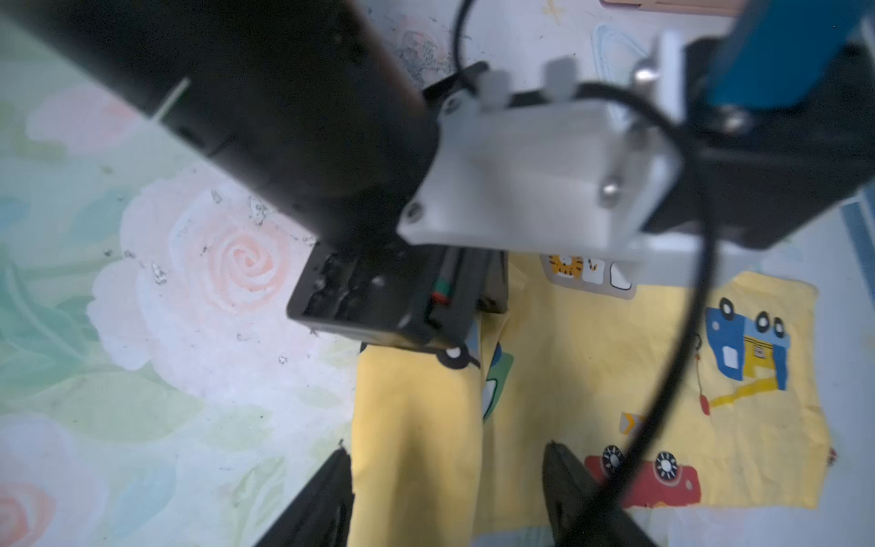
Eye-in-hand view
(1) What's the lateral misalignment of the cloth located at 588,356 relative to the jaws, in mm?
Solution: right 104 mm
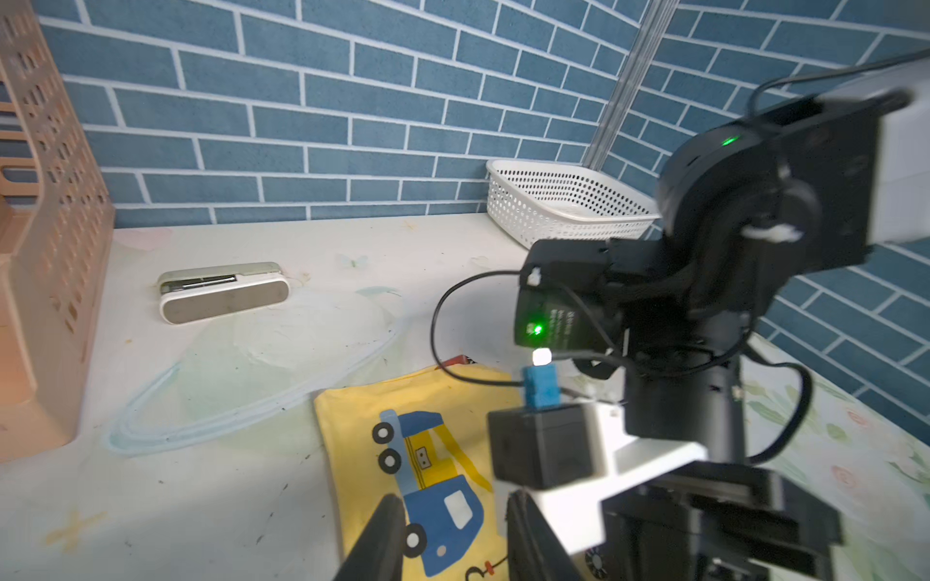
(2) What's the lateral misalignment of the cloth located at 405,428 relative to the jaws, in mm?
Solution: left 41 mm
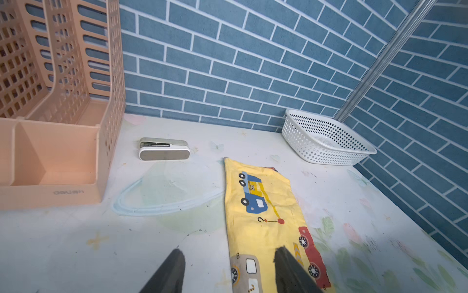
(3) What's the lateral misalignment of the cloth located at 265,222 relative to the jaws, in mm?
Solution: right 73 mm
